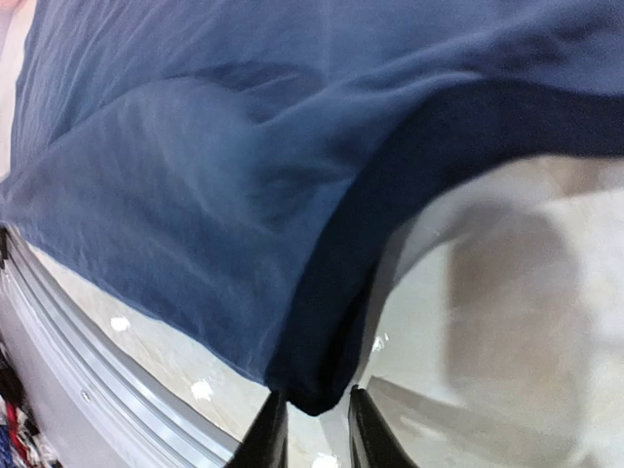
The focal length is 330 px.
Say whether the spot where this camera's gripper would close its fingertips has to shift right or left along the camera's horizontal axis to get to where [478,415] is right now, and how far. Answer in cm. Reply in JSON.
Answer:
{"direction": "right", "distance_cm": 5.2}

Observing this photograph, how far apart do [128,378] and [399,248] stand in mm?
195

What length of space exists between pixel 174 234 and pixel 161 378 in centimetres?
8.8

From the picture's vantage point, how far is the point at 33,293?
10.91 inches

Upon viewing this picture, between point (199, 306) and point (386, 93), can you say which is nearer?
point (386, 93)

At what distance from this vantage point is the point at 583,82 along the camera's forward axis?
6.3 centimetres

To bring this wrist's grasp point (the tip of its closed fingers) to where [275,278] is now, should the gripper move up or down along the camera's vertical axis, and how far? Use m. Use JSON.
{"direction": "up", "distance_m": 0.037}

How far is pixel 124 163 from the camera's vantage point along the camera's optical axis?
15.2 centimetres

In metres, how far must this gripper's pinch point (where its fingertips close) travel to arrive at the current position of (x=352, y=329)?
0.027

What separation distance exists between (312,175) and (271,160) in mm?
14

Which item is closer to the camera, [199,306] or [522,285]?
[522,285]

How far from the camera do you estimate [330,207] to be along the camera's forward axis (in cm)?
10.3

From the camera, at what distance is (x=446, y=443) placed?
0.093 metres

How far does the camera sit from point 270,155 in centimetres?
10.0

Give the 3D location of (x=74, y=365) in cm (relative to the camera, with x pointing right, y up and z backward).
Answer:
(-21.8, -12.0, -23.3)

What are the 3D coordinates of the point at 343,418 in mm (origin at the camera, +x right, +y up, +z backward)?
(7, -46, -74)

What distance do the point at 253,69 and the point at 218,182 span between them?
0.146ft

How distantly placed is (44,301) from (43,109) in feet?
0.619

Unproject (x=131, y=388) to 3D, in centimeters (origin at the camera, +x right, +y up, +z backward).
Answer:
(-12.2, -10.4, -18.2)

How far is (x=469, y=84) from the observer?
0.076 meters

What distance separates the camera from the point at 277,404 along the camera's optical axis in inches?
3.16

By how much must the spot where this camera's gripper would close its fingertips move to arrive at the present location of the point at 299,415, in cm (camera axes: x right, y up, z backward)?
(-0.7, -2.0, -2.6)

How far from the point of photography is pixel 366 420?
7.2cm

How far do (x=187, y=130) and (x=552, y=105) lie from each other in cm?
12.5
